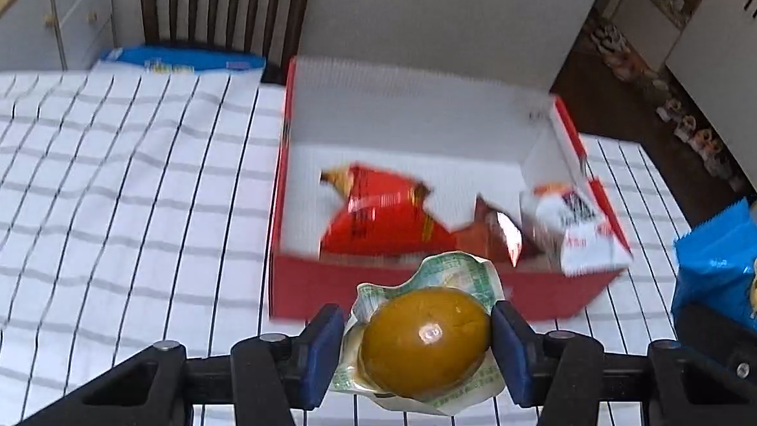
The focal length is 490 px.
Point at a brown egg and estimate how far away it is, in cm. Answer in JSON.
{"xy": [427, 340], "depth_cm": 12.7}
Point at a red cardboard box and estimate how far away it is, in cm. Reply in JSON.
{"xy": [467, 138], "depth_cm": 51.8}
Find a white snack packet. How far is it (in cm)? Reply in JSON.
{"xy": [564, 220], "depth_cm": 37.3}
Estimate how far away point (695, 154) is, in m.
2.195
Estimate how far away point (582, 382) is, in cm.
7.9
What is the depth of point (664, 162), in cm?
206.8
